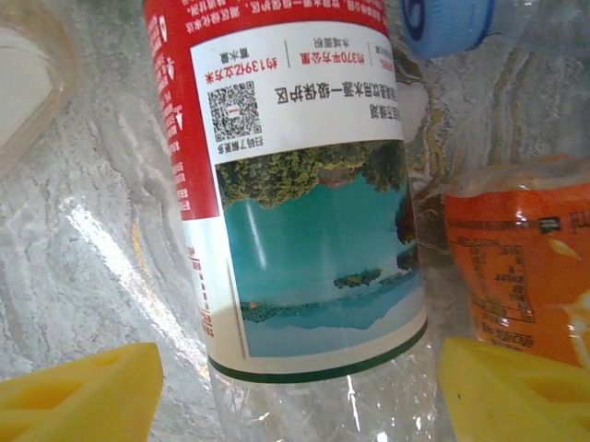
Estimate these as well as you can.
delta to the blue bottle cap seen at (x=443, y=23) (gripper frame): right by 0.038 m; up by 0.079 m; forward by 0.039 m
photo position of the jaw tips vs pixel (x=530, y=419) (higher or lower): higher
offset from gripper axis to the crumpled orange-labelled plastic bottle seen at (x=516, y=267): right by 0.054 m; up by 0.024 m
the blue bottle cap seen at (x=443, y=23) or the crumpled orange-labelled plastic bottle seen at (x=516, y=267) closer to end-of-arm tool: the crumpled orange-labelled plastic bottle
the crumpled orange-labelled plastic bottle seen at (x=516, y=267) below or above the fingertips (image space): above
